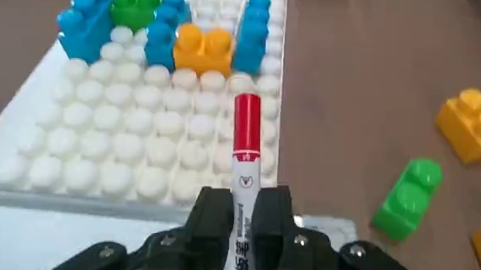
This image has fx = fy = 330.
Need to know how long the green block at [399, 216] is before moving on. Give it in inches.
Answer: 3.0 inches
